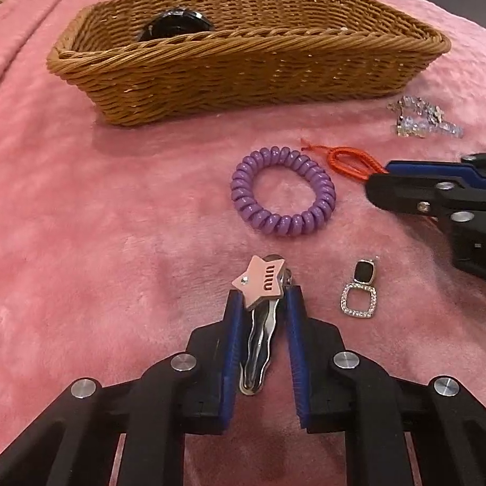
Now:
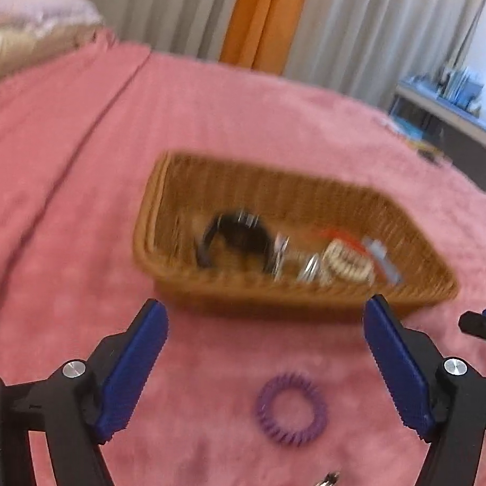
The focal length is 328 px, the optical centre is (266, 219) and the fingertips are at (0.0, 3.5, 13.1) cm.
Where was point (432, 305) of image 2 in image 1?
[426, 72]
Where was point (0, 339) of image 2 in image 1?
out of view
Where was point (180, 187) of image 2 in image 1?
[110, 28]
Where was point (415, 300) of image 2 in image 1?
[402, 47]
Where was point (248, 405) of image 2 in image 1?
[222, 197]
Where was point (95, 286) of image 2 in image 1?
[30, 143]
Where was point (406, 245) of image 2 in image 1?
[378, 24]
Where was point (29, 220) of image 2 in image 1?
out of view
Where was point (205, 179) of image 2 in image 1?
[135, 13]
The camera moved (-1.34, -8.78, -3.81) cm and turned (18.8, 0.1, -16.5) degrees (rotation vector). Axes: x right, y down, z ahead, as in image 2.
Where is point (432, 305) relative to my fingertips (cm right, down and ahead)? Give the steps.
In image 1: (426, 72)
Lens distortion: too large to triangulate
Depth ≈ 25.1 cm
Right of the camera ≈ 14.4 cm
Down from the camera ≈ 7.5 cm
Offset = (right, down, depth) - fingertips = (14.4, 7.5, 25.1) - (0.0, 3.5, 13.1) = (14.4, 4.0, 12.0) cm
Would the fingertips close on that exact spot? no
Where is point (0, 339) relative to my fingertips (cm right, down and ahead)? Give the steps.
In image 1: out of view, so can't triangulate
Depth ≈ 15.4 cm
Right of the camera ≈ -17.8 cm
Down from the camera ≈ 8.1 cm
Offset = (right, down, depth) - fingertips = (-17.8, 8.1, 15.4) - (0.0, 3.5, 13.1) = (-17.8, 4.6, 2.3) cm
Would the fingertips close on that exact spot? no
